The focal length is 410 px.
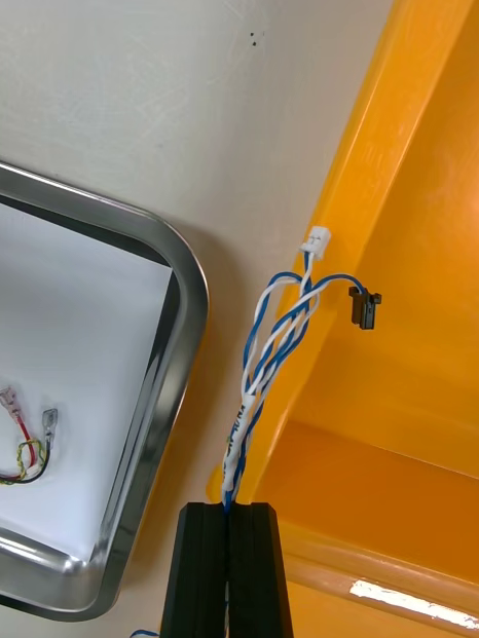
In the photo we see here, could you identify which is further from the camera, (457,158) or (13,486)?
(13,486)

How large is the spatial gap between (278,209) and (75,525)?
0.753 feet

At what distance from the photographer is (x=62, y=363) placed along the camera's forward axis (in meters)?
0.212

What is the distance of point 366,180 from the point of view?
11.2cm

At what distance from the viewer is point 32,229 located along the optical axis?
0.184 meters

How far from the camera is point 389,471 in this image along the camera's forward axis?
8.13 inches

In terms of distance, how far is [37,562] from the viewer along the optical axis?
255 mm

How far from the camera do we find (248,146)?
0.173 m

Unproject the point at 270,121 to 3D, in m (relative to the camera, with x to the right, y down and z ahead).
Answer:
(0.013, -0.082, 0.169)

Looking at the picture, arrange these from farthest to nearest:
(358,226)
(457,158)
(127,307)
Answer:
(127,307) > (457,158) > (358,226)

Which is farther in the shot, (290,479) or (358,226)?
(290,479)

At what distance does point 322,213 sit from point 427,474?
16.6 centimetres

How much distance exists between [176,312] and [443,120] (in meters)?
0.138

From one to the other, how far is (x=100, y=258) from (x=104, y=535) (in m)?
0.175

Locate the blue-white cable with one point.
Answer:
[267, 349]

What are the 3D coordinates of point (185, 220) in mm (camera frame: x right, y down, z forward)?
(-25, -45, 186)

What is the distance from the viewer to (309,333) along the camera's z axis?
0.129 m

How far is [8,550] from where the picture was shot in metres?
0.255
